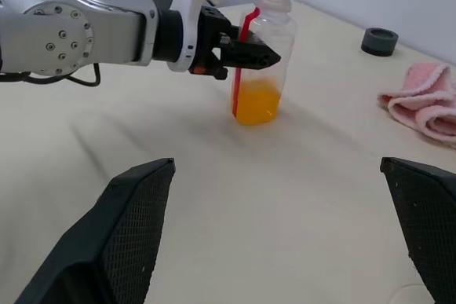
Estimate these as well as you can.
Between the cap near (379,40) and the pink cloth, the nearer to the camera turns out to be the pink cloth.
A grasp on the cap near (379,40) requires a jaw opening of about 6 cm.
In the real scene, the bottle near (257,89) and the cap near (379,40) are separated by 35 cm, point to point.
